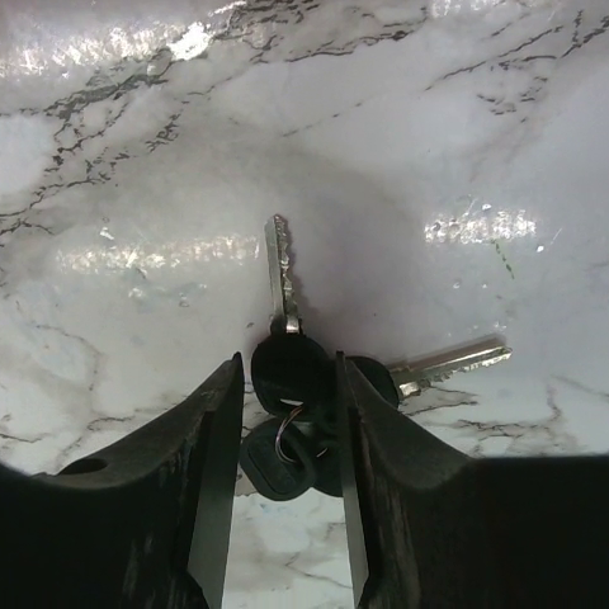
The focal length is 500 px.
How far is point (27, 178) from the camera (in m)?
0.139
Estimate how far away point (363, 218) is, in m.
0.135
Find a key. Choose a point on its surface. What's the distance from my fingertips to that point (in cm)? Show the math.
Where the fingertips would meet: pixel (286, 373), depth: about 14.9 cm
Key: pixel (282, 481), depth: about 16.4 cm
Forward = object depth - fingertip depth = 16.4 - 14.9 = 1.5 cm
Right of the fingertips: about -0.2 cm
Down from the fingertips: about 3.8 cm
Straight-line distance = sqrt(forward^2 + right^2 + down^2) = sqrt(1.5^2 + (-0.2)^2 + 3.8^2) = 4.1 cm
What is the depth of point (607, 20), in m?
0.108
